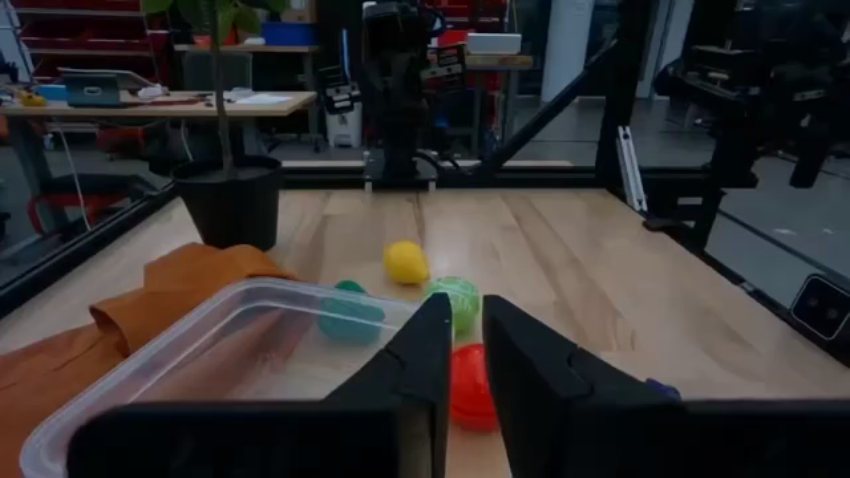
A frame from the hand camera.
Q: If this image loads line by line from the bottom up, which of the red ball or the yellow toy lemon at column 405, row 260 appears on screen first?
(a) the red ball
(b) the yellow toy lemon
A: a
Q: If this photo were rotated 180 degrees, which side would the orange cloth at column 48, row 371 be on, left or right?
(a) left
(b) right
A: b
